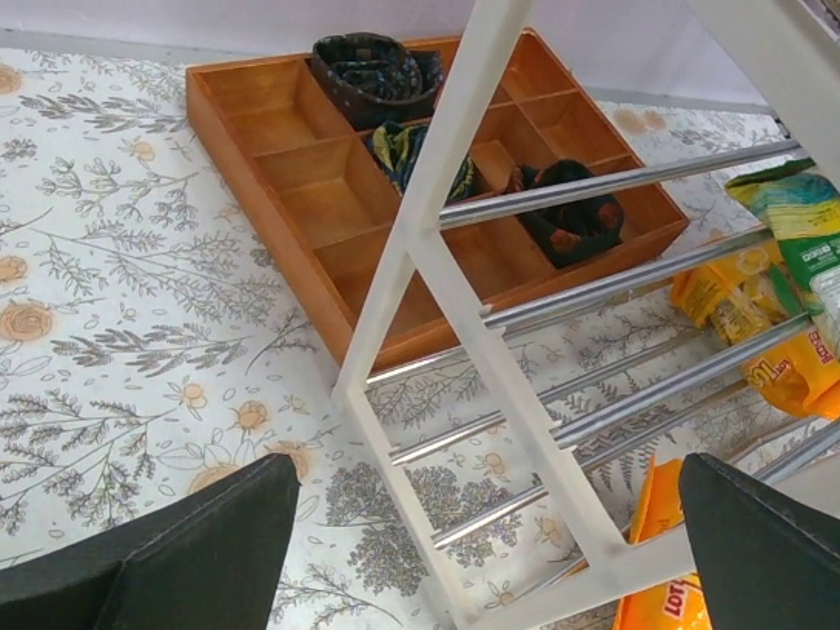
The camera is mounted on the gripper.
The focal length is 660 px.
Prompt: Would you say the brown compartmented tray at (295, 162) is left or right of the gripper?
Options: left | right
Response: left

Prompt: Would a 78 cm advance of the TCP along its approach vector fall short of the brown compartmented tray?
Options: Yes | No
Response: No

